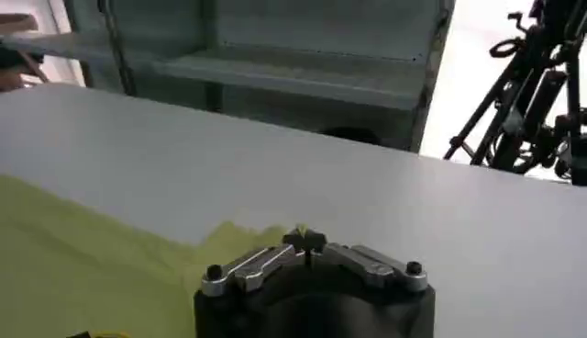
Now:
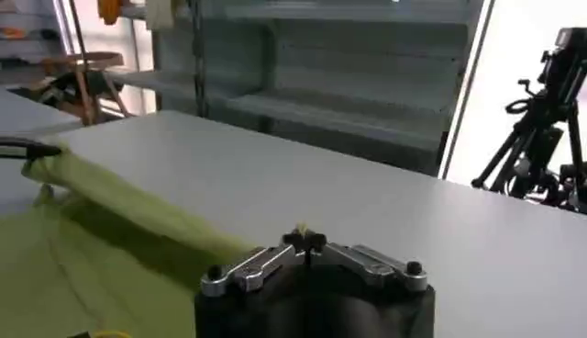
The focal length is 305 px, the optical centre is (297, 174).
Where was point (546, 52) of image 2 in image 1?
out of view
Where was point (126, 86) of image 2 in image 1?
[47, 57]
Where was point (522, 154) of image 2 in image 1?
[512, 107]
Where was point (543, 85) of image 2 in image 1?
[535, 20]
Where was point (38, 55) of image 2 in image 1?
out of view
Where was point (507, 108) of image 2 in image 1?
[492, 52]
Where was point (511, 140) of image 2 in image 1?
[496, 91]
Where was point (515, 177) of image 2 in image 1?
[502, 134]
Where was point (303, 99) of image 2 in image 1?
[252, 57]
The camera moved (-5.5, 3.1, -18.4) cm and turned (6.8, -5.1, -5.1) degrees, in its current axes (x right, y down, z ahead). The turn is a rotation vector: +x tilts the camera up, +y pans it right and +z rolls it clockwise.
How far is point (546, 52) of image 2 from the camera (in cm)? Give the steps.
In image 1: out of view, so can't triangulate
Depth by eye ≈ 85.6 cm
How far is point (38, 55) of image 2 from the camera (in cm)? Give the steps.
In image 1: out of view, so can't triangulate
Depth by eye ≈ 307.1 cm
